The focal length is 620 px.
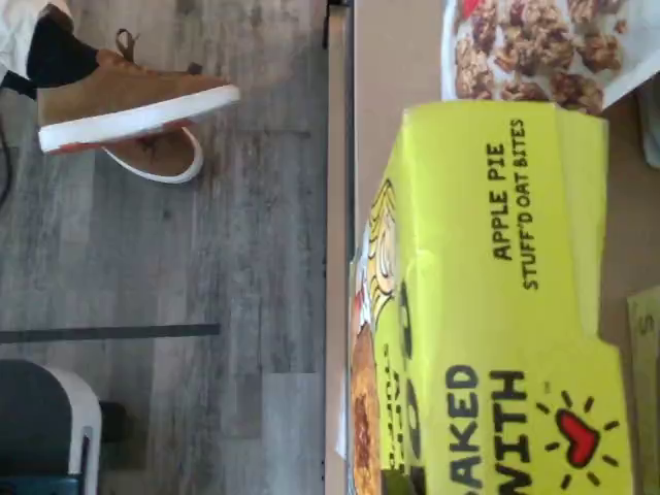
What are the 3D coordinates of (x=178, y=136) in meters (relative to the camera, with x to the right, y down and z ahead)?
(-0.265, -0.202, 1.033)

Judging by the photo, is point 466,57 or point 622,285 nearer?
point 466,57

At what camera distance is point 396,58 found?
33.0cm

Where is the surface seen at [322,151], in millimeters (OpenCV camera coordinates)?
(-30, -193, 1115)

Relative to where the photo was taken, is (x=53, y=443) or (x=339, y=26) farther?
(x=339, y=26)

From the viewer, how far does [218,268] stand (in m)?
1.047

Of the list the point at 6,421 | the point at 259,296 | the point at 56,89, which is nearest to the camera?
the point at 6,421

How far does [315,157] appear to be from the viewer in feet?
3.645

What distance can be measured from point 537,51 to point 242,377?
841 mm

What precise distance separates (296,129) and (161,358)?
0.461 m

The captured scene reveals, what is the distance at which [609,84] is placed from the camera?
22.2 cm

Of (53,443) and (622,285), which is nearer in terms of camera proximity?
(622,285)

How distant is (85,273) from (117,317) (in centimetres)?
9.3

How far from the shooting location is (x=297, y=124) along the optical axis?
1.126 metres

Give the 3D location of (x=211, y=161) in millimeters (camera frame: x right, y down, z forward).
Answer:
(-224, -172, 1098)

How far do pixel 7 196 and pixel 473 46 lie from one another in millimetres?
1004

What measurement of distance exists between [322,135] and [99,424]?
622 millimetres

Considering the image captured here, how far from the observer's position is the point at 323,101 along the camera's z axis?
3.739ft

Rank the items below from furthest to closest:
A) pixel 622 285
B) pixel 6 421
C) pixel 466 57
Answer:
pixel 6 421, pixel 622 285, pixel 466 57

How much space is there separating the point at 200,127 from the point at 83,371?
1.506 ft

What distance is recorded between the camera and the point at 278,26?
117.7cm

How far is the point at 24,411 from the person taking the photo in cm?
64.9

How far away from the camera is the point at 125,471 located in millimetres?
955
